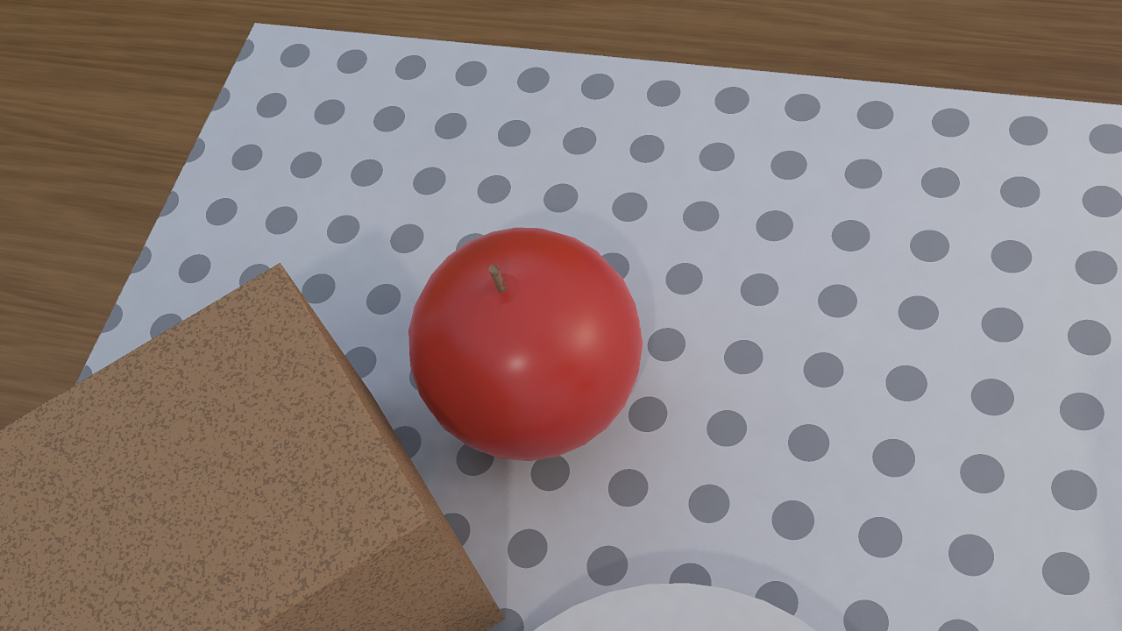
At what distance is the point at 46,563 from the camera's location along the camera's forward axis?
29.8cm

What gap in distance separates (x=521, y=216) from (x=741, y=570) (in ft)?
0.462

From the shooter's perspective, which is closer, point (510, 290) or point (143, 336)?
point (510, 290)

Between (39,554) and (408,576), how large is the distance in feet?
0.286

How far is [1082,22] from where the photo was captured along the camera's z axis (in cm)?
141.7

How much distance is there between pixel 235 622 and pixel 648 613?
10.3cm

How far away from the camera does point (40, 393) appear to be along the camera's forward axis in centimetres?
142.4

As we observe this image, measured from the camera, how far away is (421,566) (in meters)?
0.302

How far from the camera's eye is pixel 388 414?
39.3cm

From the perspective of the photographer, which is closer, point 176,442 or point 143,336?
point 176,442

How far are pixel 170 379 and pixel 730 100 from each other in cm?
21.1

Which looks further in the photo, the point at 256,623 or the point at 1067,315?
the point at 1067,315

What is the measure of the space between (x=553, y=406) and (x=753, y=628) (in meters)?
0.076

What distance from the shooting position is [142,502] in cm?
30.1

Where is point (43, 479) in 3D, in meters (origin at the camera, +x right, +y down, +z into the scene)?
(-0.126, 0.040, 0.310)

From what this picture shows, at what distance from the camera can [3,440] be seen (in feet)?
1.042

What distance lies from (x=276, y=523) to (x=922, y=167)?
0.760 feet

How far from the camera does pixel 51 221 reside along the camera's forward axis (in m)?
1.549

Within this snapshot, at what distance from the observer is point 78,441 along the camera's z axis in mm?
313

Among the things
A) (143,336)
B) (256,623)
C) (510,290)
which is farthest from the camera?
(143,336)

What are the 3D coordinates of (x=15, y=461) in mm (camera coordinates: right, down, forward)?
(-135, 36, 314)

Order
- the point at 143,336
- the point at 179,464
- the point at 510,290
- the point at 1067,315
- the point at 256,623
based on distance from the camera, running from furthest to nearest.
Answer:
1. the point at 143,336
2. the point at 1067,315
3. the point at 510,290
4. the point at 179,464
5. the point at 256,623

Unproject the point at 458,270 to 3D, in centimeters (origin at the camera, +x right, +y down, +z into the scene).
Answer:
(-2.8, -1.2, 34.4)
